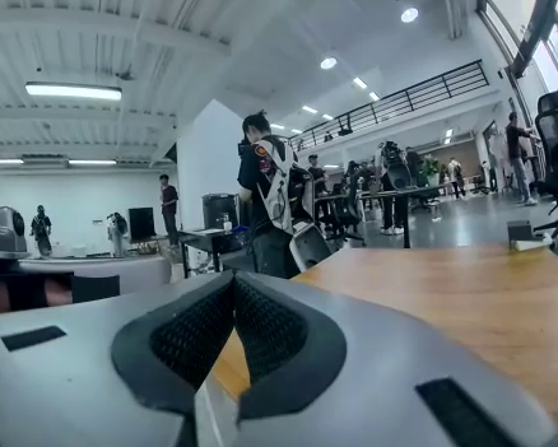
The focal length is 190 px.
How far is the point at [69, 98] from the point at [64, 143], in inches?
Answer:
78.8 inches.
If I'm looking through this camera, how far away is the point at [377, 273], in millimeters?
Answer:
780 millimeters.
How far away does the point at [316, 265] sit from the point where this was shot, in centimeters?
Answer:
98.2 centimeters.
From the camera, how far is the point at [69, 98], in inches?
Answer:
51.7 inches.
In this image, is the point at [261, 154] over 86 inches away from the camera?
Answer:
No.
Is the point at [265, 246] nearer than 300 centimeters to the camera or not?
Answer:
Yes.
